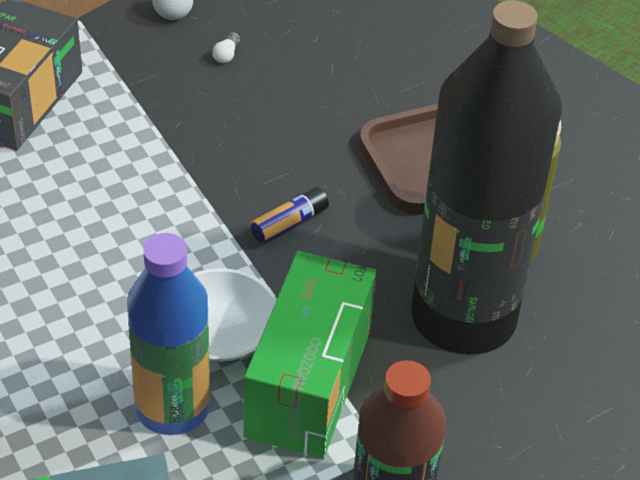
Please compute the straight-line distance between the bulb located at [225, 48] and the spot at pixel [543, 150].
About 0.46 m
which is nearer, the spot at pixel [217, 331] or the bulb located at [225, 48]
The spot at pixel [217, 331]
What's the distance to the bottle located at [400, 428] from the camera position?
About 1.03 m
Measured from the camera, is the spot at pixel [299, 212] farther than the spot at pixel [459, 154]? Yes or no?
Yes
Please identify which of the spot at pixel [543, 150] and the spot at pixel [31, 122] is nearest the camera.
The spot at pixel [543, 150]
